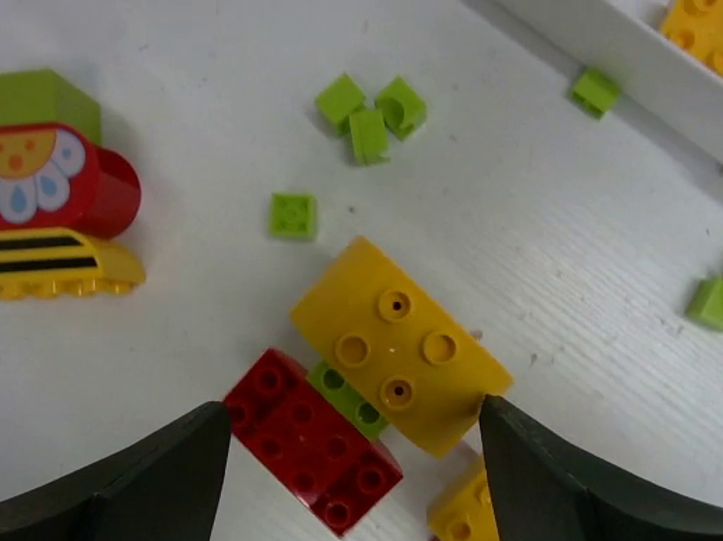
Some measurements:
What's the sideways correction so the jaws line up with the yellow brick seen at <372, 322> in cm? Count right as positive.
+0.5
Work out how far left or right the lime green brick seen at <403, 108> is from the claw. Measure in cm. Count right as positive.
+1.7
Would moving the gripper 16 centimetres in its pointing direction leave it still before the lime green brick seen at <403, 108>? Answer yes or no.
No
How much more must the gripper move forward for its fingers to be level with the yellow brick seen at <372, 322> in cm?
1.9
